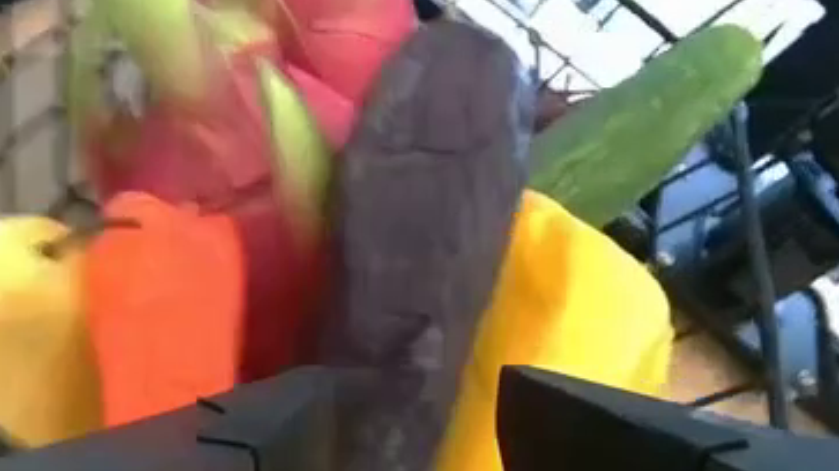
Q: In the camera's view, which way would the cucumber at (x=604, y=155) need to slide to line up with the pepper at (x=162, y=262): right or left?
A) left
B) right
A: A
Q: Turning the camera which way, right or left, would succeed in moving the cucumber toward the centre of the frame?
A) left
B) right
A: B
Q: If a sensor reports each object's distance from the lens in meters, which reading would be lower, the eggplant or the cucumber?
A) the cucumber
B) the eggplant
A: B
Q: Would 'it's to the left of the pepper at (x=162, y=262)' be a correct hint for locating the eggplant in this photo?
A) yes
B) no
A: B
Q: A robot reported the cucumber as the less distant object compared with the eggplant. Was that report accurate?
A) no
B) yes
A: A
